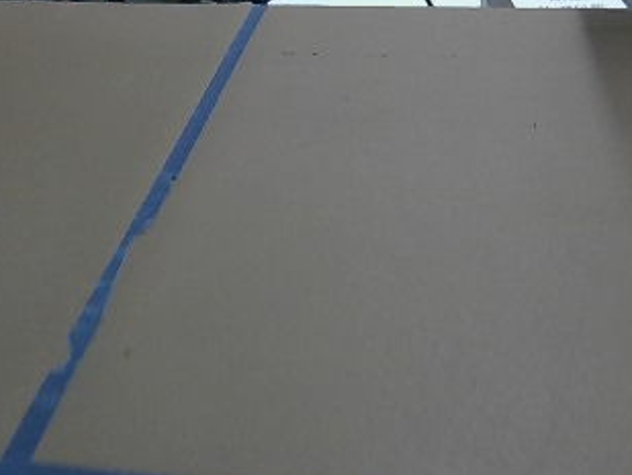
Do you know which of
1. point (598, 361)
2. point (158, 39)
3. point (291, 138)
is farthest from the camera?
point (158, 39)

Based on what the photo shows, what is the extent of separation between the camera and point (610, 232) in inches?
16.03

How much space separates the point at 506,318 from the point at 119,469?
0.151 m

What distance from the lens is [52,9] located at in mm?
636

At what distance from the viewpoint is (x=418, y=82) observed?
0.526 metres

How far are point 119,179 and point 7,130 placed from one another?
0.088 meters

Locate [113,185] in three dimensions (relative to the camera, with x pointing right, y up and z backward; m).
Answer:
(-0.097, 0.025, -0.449)

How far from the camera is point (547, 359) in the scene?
0.346 metres

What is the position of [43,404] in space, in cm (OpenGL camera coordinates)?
(-9.4, -5.8, -33.1)

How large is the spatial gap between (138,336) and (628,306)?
0.185 m

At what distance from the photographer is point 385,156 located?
0.463m

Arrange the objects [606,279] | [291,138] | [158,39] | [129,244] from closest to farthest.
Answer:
[606,279]
[129,244]
[291,138]
[158,39]

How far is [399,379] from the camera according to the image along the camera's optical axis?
0.339m

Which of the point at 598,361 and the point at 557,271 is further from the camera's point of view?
the point at 557,271

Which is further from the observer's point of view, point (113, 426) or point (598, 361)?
point (598, 361)

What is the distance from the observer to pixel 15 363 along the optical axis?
0.349 m

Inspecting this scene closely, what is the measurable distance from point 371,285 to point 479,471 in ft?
0.318

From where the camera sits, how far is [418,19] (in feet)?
1.968

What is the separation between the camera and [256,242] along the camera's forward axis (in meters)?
0.407

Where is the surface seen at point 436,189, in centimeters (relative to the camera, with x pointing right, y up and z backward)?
(5.5, 2.2, -43.7)

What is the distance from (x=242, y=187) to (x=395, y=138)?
0.283 ft

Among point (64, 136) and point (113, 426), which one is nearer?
point (113, 426)

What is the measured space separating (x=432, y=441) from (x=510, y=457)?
0.080 feet
